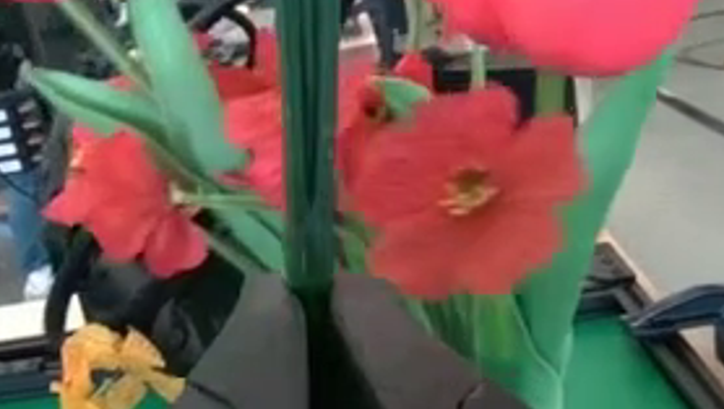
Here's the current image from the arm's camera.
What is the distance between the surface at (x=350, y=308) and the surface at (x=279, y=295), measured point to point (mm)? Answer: 8mm.
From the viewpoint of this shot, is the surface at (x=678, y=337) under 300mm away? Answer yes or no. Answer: No.
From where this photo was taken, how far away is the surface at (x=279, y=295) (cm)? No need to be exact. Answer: 10cm.
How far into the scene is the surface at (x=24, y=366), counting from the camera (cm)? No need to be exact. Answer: 66cm.
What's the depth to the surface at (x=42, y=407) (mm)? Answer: 631mm.
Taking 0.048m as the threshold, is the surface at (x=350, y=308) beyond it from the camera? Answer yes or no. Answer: Yes.
